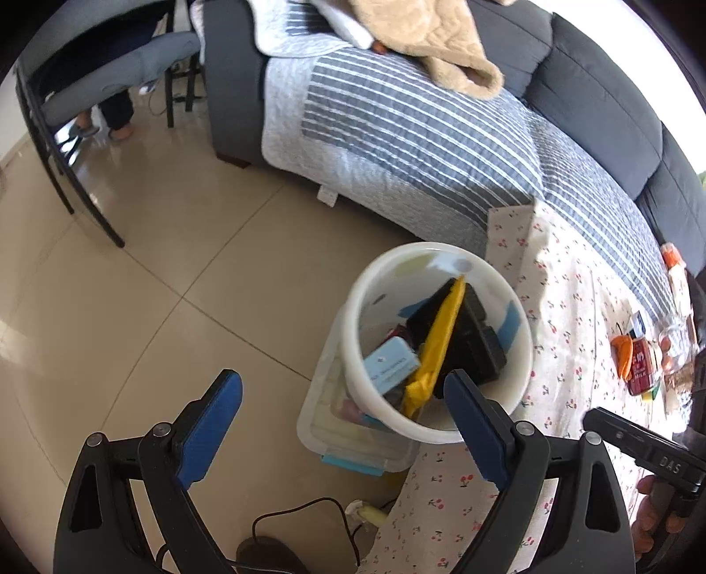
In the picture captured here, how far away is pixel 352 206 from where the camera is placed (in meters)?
0.667

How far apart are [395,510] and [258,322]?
1.329 ft

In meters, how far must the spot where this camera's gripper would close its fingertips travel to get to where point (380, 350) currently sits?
0.109

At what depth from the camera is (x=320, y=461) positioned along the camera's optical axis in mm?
417

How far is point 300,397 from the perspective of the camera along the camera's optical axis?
1.508 ft

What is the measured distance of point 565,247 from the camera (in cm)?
30.1

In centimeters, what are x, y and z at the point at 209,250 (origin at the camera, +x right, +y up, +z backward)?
(-30.5, 10.7, -55.1)

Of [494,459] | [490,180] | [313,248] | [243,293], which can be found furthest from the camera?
[313,248]

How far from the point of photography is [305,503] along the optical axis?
0.377 m

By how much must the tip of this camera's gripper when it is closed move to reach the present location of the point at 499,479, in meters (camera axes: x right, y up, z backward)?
(0.044, -0.017, 0.076)

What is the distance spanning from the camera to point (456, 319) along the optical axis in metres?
0.263

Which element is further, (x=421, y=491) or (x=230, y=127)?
(x=230, y=127)

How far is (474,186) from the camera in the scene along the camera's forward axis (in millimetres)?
395

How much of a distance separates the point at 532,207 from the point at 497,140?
12.1 centimetres

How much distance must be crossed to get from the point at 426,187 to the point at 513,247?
0.191 m

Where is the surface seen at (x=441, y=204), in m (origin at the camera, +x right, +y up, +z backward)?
(0.179, 0.173, -0.460)

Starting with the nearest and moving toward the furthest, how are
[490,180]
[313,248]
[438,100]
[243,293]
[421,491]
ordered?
[421,491] → [438,100] → [490,180] → [243,293] → [313,248]

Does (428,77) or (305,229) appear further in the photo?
(305,229)

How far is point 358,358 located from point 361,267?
1.349 ft

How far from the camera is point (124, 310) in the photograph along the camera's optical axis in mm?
452

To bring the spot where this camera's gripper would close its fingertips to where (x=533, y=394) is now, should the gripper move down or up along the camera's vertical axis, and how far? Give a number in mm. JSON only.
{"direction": "down", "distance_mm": 57}

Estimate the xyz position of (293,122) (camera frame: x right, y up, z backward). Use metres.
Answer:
(-0.102, 0.349, -0.450)

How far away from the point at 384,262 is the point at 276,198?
0.507m

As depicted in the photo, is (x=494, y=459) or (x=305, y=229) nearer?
(x=494, y=459)

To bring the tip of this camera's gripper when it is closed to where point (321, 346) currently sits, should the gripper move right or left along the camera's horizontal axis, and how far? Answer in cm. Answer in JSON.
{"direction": "left", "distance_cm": 4.5}

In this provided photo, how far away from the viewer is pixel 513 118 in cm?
36.7

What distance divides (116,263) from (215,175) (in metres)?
0.370
